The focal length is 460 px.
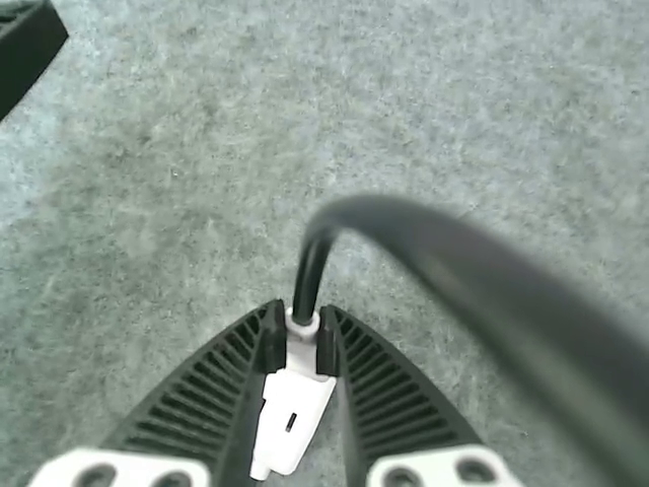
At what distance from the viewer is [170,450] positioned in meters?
0.078

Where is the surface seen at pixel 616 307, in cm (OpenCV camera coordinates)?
(11.7, 2.7, 19.1)

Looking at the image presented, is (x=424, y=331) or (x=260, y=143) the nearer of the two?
(x=424, y=331)

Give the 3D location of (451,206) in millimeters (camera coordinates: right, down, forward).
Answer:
(52, -17, 205)

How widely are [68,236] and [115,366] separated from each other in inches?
2.45

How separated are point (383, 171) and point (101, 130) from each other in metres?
0.135

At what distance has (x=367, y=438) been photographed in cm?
8.4

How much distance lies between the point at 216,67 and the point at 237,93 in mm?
19

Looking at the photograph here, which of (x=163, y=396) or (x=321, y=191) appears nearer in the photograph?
(x=163, y=396)

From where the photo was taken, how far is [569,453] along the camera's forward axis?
175 mm

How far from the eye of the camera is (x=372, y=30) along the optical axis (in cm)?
23.4

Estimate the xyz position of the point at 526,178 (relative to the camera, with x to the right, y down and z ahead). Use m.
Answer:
(0.087, -0.030, 0.208)

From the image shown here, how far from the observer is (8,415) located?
181 mm

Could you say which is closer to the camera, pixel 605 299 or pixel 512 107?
pixel 605 299

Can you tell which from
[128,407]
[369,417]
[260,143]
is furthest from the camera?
[260,143]

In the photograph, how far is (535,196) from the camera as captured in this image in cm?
20.6

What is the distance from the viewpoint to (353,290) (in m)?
0.194

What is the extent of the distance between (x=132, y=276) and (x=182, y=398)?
0.401 feet

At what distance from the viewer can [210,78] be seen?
22.6 centimetres

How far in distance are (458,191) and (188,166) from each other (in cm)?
12.5

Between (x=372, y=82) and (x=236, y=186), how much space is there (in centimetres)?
8.4

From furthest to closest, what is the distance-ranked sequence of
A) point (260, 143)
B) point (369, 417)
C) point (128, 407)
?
point (260, 143) → point (128, 407) → point (369, 417)

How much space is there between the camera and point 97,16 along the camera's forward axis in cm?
23.8
